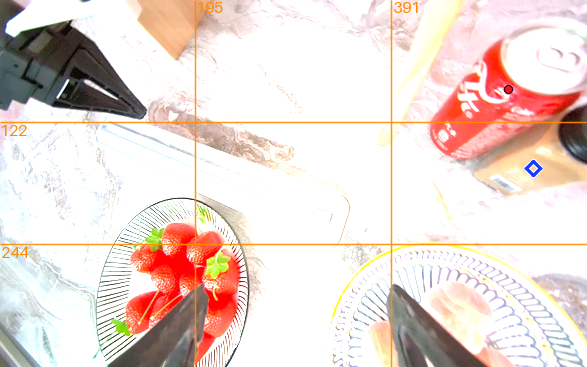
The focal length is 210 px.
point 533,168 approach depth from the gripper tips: 93 mm
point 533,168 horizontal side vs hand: right
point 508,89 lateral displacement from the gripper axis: 147 mm to the right
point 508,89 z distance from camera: 142 mm
